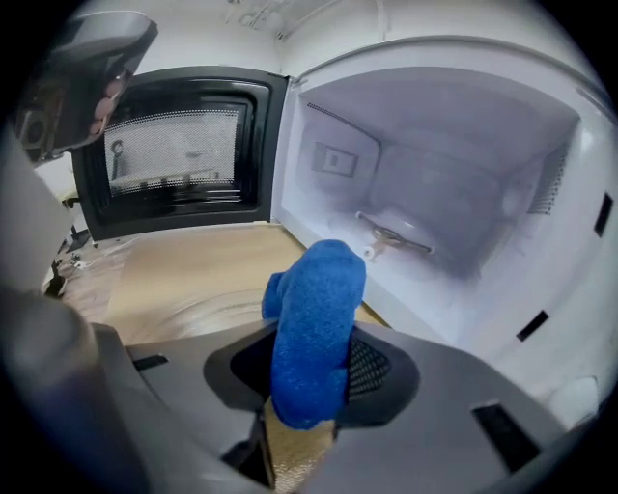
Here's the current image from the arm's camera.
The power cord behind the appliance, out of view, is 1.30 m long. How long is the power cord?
The power cord is 1.30 m long.

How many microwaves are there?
There is one microwave.

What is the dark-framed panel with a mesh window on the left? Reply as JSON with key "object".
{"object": "microwave door"}

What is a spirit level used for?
A spirit level is used to check whether a surface is perfectly horizontal or vertical.

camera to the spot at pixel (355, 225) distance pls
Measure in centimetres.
25.6

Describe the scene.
A gripper holds a soft item in front of an open microwave with a pale interior. The microwave's dark door is swung out to the left, above a tan surface.

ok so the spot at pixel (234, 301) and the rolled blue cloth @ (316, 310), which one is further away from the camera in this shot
spot at pixel (234, 301)

